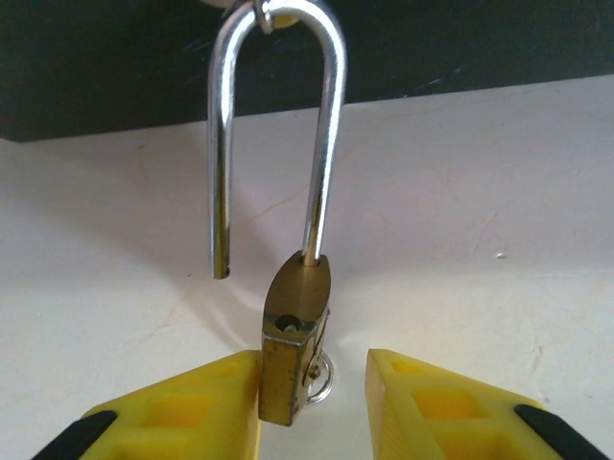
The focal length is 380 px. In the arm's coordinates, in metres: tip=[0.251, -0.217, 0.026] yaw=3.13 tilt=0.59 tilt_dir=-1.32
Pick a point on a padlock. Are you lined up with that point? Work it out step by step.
Padlock: at (293, 336)
Going straight down, the gripper lands at: (313, 369)
Gap right in the image ~ -0.001 m
Gap up in the image ~ 0.011 m
Image right, in the arm's axes = (cos(yaw), sin(yaw)) = (cos(3.13), sin(3.13)) = (-1.000, 0.012)
Image up, in the arm's axes = (-sin(yaw), cos(yaw)) = (-0.012, -1.000)
Move = gap right * image right + gap up * image up = -0.001 * (-1.000, 0.012) + 0.011 * (-0.012, -1.000) = (0.001, -0.011) m
Target = tip + move = (0.251, -0.217) + (0.001, -0.011) = (0.252, -0.228) m
Length of the move = sqrt(0.001**2 + (-0.011)**2) = 0.011 m
Lined up (within 0.02 m)? 0.011 < 0.02, so yes
